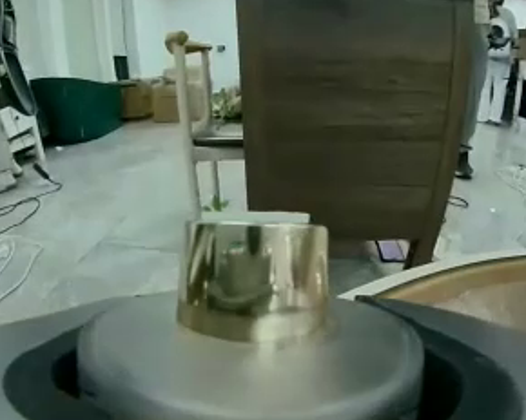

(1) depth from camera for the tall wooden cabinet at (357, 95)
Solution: around 462 mm
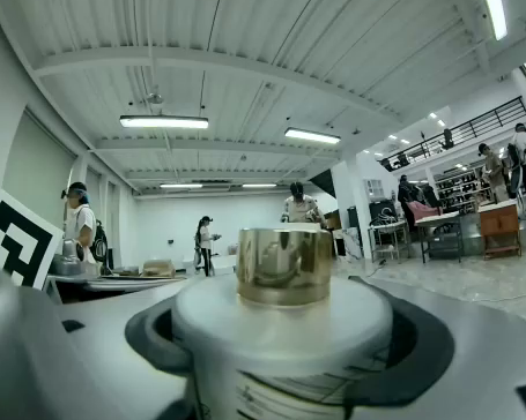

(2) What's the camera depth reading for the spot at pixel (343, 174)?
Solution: around 4581 mm
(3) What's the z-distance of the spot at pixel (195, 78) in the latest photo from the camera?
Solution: around 1706 mm
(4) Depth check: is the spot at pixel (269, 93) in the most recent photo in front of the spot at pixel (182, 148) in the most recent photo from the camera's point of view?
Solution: yes
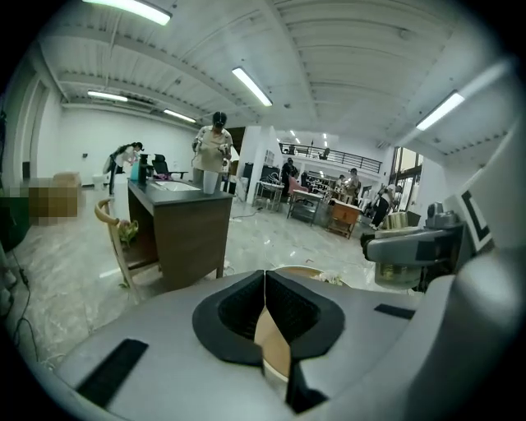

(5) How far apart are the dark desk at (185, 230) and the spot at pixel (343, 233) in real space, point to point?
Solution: around 3482 mm
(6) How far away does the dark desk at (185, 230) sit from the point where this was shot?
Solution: around 523 mm
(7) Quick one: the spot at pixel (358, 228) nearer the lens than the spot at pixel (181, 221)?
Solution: no
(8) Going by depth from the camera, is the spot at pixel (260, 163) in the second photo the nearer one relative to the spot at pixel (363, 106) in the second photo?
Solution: no
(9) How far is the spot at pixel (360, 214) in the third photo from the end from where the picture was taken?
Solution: around 591 mm
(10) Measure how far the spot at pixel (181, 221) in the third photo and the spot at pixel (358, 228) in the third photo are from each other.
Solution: around 3872 mm
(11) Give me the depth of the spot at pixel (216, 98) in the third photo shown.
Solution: around 2610 mm
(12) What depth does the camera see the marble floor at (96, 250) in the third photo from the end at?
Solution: around 957 mm
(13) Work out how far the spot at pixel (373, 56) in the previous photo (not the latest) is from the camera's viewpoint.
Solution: around 1379 mm
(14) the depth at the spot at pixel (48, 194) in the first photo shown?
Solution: around 1391 mm
